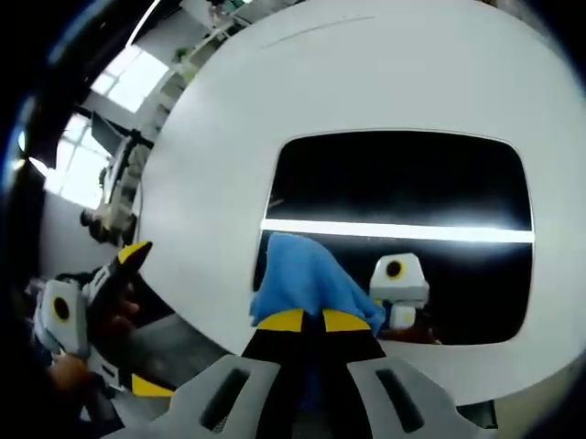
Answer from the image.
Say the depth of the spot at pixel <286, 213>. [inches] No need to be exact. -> 6 inches
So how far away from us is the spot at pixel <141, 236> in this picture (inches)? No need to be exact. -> 14 inches
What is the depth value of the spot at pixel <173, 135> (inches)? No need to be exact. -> 16 inches
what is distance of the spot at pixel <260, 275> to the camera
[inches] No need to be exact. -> 6 inches
